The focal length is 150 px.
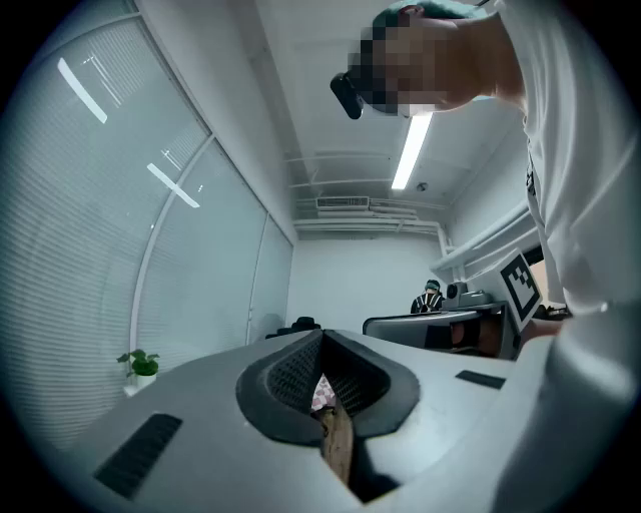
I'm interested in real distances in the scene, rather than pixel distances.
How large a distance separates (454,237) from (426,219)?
66.2 centimetres

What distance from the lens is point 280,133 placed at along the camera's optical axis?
1.827 m

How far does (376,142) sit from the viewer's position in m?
1.771

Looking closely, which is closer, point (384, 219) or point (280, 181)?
point (280, 181)

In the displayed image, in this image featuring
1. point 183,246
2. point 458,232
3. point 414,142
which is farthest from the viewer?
point 458,232

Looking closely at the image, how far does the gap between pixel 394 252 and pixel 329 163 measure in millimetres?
2027

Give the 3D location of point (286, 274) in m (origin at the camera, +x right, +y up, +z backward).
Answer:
(-0.581, -0.315, -2.555)

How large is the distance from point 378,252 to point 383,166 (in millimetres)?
1558

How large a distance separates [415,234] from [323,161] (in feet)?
7.634

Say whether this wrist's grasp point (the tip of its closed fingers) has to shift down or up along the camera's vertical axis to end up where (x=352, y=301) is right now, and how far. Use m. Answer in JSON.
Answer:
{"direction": "down", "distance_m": 0.751}

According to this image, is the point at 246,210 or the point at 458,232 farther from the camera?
the point at 458,232

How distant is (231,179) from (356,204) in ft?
6.062

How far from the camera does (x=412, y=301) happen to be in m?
2.449

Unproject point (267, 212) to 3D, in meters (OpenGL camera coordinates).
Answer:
(-0.676, 0.554, -1.837)

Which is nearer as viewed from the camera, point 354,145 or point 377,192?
point 354,145

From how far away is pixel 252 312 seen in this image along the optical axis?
1502 mm

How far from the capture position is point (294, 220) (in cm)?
276.4

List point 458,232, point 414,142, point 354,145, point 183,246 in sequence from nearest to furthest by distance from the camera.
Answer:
point 183,246 < point 414,142 < point 354,145 < point 458,232

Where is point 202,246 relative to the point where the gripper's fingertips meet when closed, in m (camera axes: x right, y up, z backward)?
(-0.844, 0.117, -0.799)

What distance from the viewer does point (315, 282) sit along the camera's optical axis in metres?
2.734

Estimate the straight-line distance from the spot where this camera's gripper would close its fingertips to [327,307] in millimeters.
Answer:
2619

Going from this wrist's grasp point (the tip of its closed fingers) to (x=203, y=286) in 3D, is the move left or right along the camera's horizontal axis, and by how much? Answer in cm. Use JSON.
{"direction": "left", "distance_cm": 84.6}

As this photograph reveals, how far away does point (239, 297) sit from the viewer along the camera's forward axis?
1.317 meters

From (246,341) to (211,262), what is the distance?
911 mm

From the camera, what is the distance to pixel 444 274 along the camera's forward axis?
251.5cm

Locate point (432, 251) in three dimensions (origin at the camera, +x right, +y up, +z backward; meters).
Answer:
(2.311, 0.080, -2.698)

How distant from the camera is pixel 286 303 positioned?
2547 millimetres
